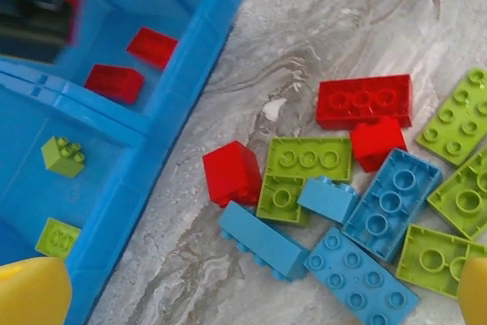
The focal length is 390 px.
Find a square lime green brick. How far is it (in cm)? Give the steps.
Location: (64, 157)
Edge pixels: (42, 147), (84, 166)
Apparent size = √((84 − 42)² + (166 − 147)²) = 46 px
Actual size ≈ 4.5 cm
Distance = focal length × actual size ÷ apparent size = 390 × 4.5 ÷ 46 = 38.2 cm
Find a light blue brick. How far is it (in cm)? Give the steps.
Location: (275, 249)
Edge pixels: (221, 217), (306, 273)
Apparent size = √((306 − 221)² + (273 − 217)²) = 102 px
Actual size ≈ 6.8 cm
Distance = focal length × actual size ÷ apparent size = 390 × 6.8 ÷ 102 = 26.0 cm
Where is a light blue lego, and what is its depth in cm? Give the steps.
Location: (379, 301)
Edge pixels: (316, 247), (402, 321)
Apparent size = √((402 − 316)² + (321 − 247)²) = 113 px
Actual size ≈ 6.3 cm
Distance = focal length × actual size ÷ apparent size = 390 × 6.3 ÷ 113 = 21.7 cm
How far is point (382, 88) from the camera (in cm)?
27.0
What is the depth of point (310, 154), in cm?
29.0
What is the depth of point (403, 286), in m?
0.22
